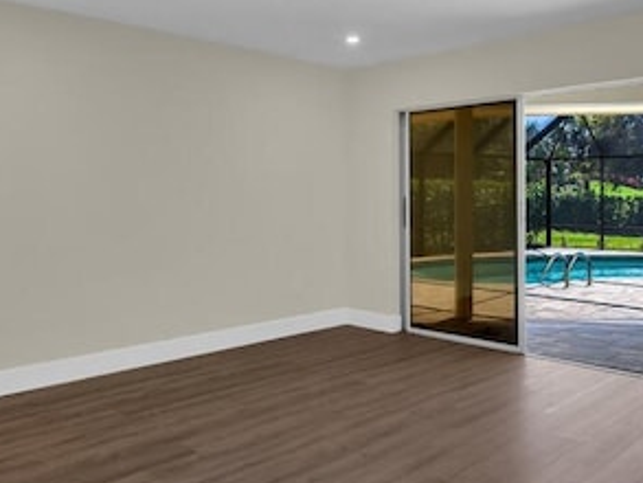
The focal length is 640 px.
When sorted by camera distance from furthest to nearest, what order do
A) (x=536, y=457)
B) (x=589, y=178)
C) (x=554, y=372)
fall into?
(x=589, y=178) > (x=554, y=372) > (x=536, y=457)

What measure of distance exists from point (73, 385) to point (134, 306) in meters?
0.73

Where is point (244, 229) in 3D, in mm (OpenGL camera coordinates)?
(-692, 123, -5618)

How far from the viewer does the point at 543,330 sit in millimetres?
6459

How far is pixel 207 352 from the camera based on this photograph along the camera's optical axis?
532cm

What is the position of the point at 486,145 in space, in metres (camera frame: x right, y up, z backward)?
(1.44, 0.86, -5.62)

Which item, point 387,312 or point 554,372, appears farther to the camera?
point 387,312

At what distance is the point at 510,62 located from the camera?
206 inches

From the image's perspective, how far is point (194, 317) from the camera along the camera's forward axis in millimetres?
5256

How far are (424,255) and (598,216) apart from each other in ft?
27.6

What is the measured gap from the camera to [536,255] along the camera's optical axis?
10.6 meters

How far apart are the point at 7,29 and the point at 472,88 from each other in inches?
145

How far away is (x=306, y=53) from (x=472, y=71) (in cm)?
150

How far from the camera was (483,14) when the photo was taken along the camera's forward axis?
4.55 m

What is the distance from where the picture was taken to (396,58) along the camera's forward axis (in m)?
5.98

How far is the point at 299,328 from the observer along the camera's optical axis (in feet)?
20.1

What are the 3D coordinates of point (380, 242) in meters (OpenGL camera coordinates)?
(0.57, 0.01, -6.30)

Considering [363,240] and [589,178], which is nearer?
[363,240]

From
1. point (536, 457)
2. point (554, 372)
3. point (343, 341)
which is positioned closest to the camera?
point (536, 457)

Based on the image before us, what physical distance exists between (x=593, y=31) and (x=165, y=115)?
3338 millimetres

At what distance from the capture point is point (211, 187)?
5344 millimetres

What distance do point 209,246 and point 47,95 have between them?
178 centimetres

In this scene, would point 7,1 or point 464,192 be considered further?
point 464,192
